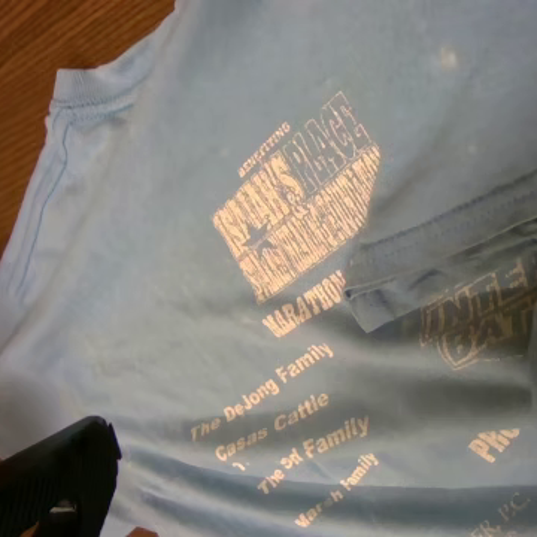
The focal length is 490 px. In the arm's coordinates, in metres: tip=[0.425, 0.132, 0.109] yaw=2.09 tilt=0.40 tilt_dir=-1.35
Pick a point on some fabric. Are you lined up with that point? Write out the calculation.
Fabric: at (416, 230)
Where the gripper would land: (450, 270)
Error right in the image: about -0.015 m
Error up in the image: about 0.016 m
Image right, in the arm's axes = (cos(yaw), sin(yaw)) = (cos(2.09), sin(2.09)) = (-0.496, 0.868)
Image up, in the arm's axes = (-sin(yaw), cos(yaw)) = (-0.868, -0.496)
Move = error right * image right + error up * image up = -0.015 * (-0.496, 0.868) + 0.016 * (-0.868, -0.496) = (-0.006, -0.021) m
Goal = tip + move = (0.425, 0.132) + (-0.006, -0.021) = (0.419, 0.111) m
Length of the move = sqrt((-0.006)^2 + (-0.021)^2) = 0.022 m
Lined up (within 0.02 m)? 0.022 >= 0.02, so no
